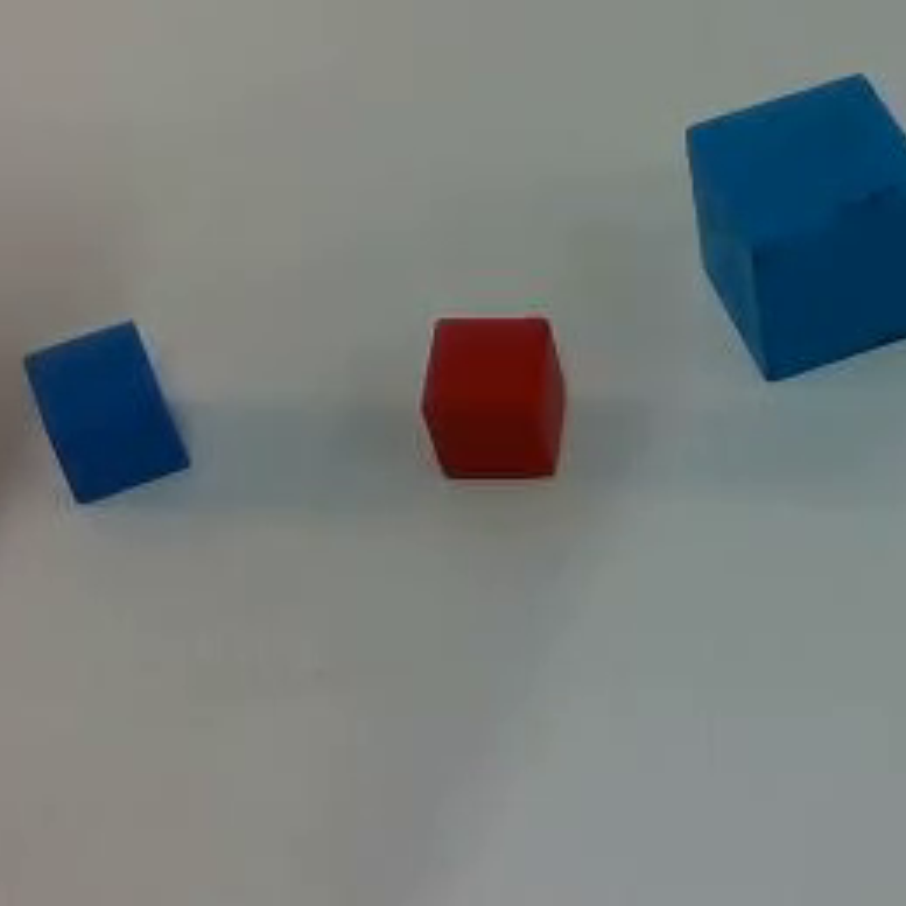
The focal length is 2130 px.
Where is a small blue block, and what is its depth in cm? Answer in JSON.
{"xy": [106, 414], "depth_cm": 52.2}
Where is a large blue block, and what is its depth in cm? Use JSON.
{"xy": [816, 222], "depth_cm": 51.1}
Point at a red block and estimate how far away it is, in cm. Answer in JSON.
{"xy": [498, 397], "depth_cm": 51.2}
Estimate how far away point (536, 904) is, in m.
0.450
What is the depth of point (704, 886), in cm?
44.9
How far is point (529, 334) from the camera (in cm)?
52.4
